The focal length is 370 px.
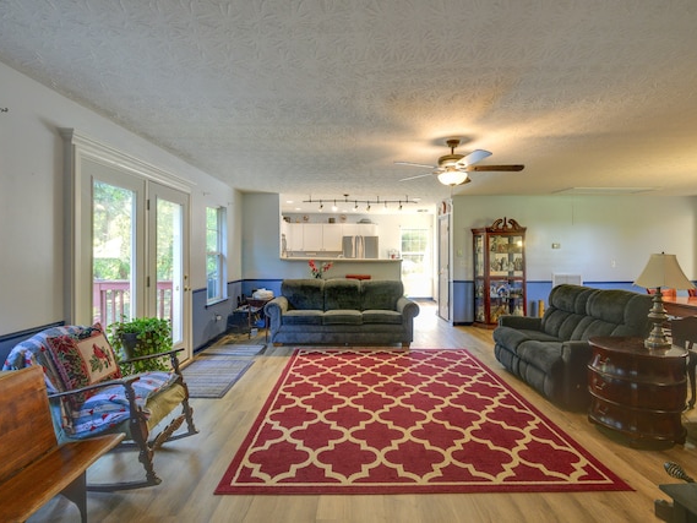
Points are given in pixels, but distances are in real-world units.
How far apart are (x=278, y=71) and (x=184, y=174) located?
8.89 ft

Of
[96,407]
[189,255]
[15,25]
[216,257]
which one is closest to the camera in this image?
[15,25]

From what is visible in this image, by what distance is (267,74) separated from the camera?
7.41ft

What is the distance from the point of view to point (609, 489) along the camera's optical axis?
204cm

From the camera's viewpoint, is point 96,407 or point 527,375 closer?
point 96,407

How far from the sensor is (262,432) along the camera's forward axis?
271 cm

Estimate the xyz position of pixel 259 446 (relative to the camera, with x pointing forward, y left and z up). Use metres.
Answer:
(2.53, 0.60, -1.26)

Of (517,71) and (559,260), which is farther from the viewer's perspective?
(559,260)

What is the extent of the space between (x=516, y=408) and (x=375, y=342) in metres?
2.26

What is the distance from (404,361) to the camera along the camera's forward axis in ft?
14.6

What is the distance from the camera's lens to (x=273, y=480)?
2145 millimetres

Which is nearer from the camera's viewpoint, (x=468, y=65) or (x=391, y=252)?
(x=468, y=65)

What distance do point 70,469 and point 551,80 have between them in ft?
10.6

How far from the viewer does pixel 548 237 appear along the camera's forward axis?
22.2ft

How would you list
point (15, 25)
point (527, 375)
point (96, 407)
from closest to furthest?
point (15, 25)
point (96, 407)
point (527, 375)

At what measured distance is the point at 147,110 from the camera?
9.49 feet

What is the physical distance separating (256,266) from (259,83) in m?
4.66

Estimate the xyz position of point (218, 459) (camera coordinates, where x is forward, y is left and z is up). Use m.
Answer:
(2.38, 0.83, -1.27)

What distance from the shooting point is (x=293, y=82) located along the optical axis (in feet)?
7.77

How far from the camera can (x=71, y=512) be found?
1.94m

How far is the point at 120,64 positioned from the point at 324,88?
1192 mm

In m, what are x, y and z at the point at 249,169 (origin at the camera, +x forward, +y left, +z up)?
(4.81, 1.28, 1.19)

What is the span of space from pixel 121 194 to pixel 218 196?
7.39 ft
